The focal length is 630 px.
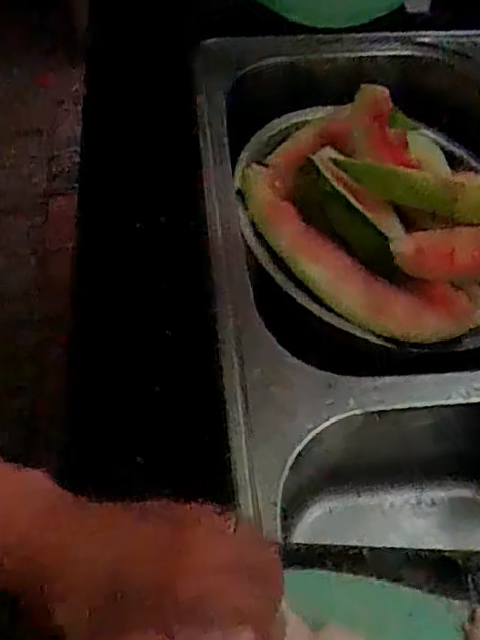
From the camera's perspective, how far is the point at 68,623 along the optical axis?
30.0 centimetres

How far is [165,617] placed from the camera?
12.03 inches

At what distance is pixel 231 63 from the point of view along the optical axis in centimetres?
77.3

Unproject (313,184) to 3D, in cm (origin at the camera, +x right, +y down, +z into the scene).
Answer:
(8.3, -15.4, 70.9)

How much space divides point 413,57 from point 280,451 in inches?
21.72

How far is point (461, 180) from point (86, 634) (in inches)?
22.80

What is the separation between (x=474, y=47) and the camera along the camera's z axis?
80.2 cm

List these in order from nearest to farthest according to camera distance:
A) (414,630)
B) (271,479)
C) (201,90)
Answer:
(414,630)
(271,479)
(201,90)

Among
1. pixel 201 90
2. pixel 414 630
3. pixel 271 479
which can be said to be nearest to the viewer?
pixel 414 630

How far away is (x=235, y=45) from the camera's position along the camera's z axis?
757mm

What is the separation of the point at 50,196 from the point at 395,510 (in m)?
0.494

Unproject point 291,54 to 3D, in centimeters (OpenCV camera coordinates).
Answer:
(6.4, -32.8, 77.0)

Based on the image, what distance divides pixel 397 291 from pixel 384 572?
0.309 m

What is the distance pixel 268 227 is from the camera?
0.641 metres

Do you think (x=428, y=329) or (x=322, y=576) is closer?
(x=322, y=576)

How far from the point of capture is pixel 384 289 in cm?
64.4

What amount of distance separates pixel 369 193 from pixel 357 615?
16.54 inches

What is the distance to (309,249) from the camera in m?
0.651

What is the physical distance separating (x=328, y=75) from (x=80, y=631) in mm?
703

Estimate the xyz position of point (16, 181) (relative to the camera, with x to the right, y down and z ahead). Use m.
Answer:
(-0.235, -0.147, 0.658)

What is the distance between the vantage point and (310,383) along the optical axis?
530mm

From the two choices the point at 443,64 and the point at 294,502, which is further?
the point at 443,64

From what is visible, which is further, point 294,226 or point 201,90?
point 201,90
